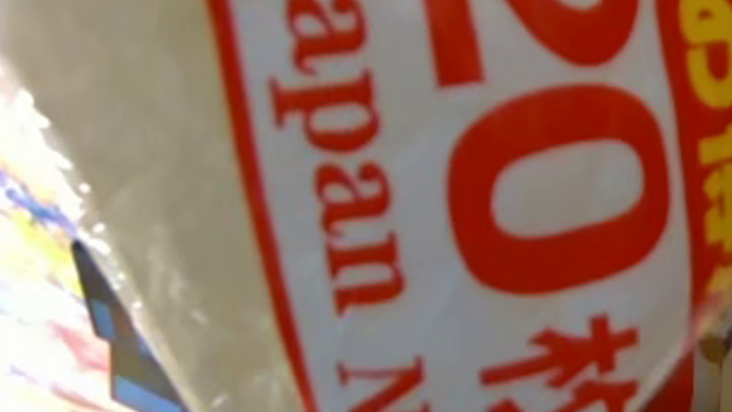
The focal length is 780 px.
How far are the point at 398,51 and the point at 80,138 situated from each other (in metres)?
0.022

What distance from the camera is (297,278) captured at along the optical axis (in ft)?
0.190

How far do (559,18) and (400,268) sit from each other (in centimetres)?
2.2

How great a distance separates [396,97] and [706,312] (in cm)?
3.2

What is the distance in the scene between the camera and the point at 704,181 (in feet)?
0.193

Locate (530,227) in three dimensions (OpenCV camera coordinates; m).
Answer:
(0.012, 0.002, 0.057)

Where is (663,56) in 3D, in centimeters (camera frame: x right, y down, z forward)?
(2.3, -1.2, 5.7)

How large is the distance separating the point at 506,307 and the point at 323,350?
0.045ft

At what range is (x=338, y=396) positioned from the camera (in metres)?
0.060

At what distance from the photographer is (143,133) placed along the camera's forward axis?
56mm

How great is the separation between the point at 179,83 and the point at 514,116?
0.023m

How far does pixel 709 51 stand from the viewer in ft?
0.190

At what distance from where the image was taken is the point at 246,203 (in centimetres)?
5.7

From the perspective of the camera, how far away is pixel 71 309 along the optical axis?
2.402m

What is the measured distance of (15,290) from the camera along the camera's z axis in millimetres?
2414

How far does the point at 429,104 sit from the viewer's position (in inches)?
2.17

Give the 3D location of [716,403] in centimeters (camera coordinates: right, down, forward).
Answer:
(4.6, 2.6, 9.8)
